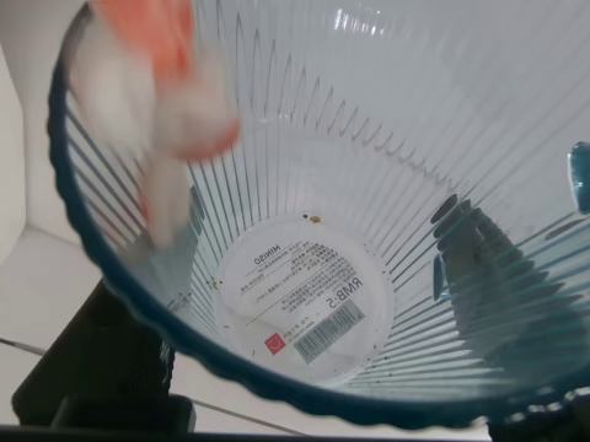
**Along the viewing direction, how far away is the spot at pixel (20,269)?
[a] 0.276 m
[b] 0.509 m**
b

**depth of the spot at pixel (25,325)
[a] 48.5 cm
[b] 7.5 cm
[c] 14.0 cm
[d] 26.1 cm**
a

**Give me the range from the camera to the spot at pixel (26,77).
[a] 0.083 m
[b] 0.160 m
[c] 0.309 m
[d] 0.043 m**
c

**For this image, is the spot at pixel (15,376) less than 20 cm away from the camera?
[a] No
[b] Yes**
a

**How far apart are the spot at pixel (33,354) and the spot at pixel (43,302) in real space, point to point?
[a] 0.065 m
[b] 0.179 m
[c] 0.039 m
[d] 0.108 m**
a

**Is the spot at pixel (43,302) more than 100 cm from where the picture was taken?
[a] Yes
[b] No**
b

